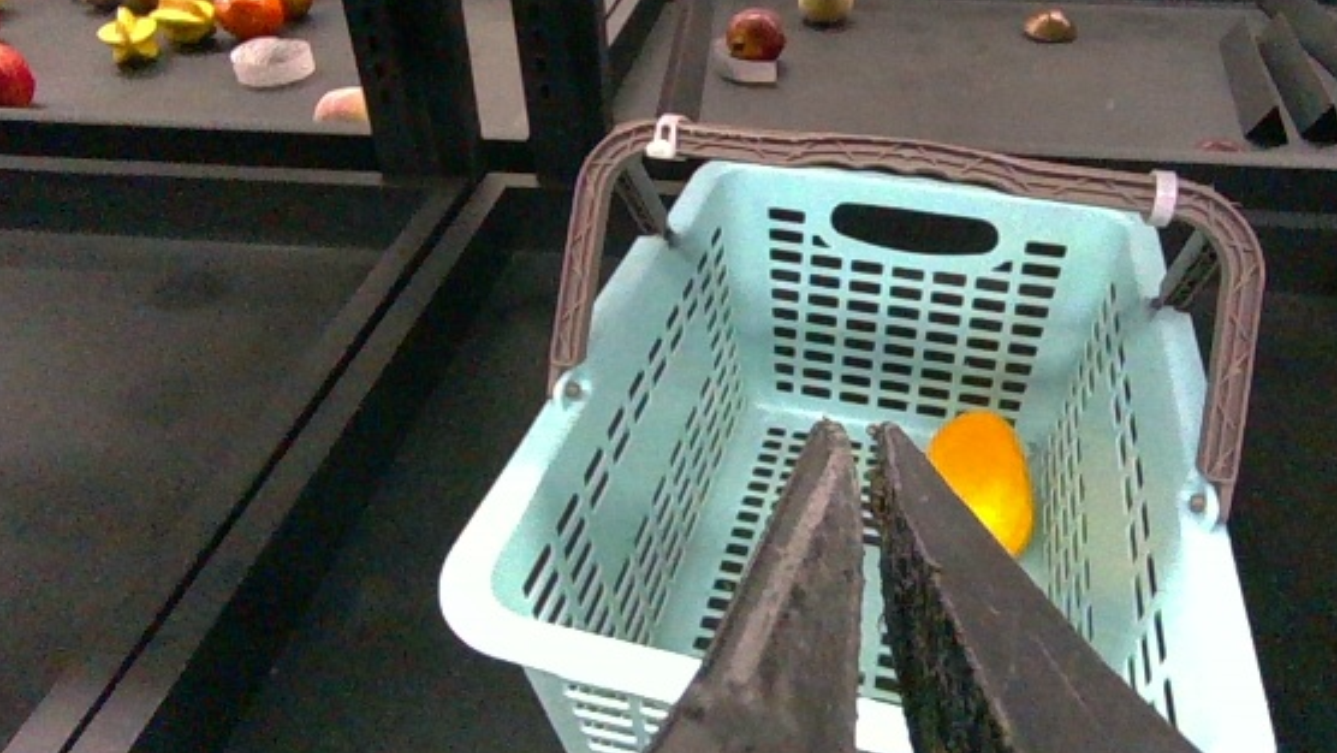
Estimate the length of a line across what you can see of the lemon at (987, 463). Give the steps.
Physical span: about 7.6 cm
Endpoints: (949, 421), (1034, 516)
Span in pixels = sqrt((1034 - 949)^2 + (516 - 421)^2) = 127 px
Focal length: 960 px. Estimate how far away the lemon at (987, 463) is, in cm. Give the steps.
Depth = focal length * physical span / span in pixels = 960 * 7.6 / 127 = 57.4 cm
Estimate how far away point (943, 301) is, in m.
0.634
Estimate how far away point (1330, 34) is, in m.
1.320
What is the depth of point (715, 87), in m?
1.254
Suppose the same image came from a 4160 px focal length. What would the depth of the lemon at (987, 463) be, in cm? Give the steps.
Depth = focal length * physical span / span in pixels = 4160 * 7.6 / 127 = 248.9 cm
